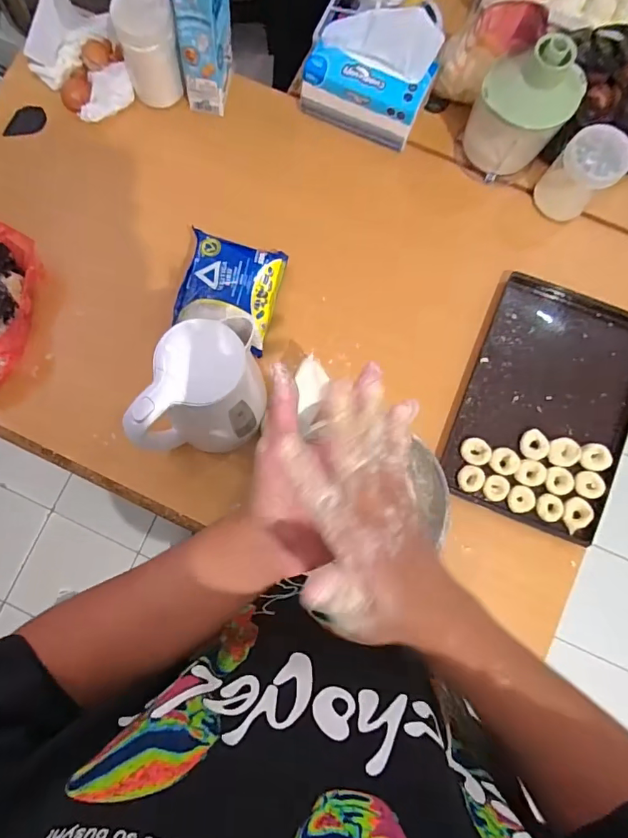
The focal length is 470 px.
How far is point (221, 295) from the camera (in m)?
0.690
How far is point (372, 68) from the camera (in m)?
0.659
